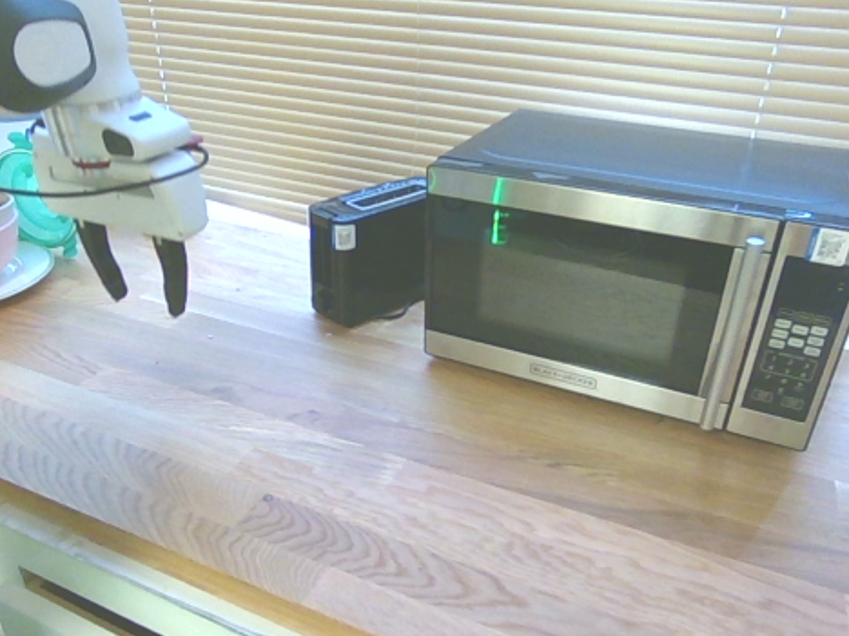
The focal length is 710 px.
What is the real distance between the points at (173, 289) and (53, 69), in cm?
23.6
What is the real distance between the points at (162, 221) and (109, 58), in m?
0.143
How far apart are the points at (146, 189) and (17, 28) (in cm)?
17.2
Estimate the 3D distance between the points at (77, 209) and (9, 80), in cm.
20.4
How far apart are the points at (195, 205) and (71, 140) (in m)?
0.116
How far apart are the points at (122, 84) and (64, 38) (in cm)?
8.2
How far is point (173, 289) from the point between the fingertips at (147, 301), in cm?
6.1
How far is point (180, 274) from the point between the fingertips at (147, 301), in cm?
6.8
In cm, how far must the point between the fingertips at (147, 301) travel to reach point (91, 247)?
7.8
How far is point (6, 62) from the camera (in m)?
0.512
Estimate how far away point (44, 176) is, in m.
0.709
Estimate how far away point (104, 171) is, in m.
0.664
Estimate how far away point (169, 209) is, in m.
0.646
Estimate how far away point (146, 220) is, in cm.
67.0
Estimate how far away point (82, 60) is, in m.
0.563
